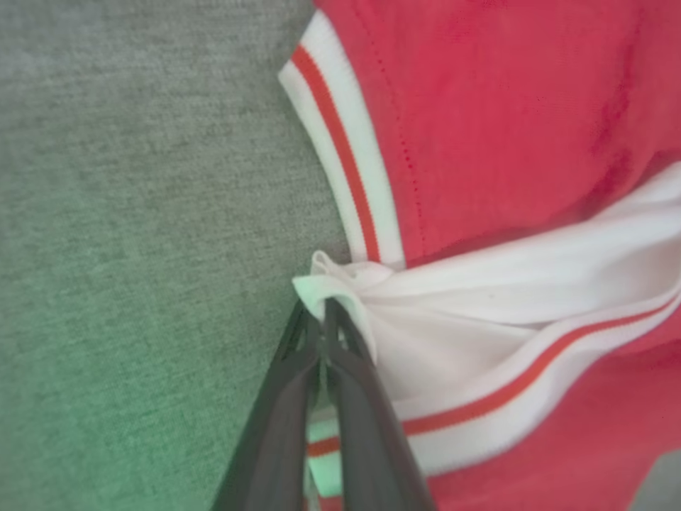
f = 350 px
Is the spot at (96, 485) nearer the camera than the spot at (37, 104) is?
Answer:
No
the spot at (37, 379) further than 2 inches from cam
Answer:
Yes
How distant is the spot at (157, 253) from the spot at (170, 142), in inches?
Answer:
Between the spot at (170, 142) and the spot at (157, 253), the distance is 0.9 inches.
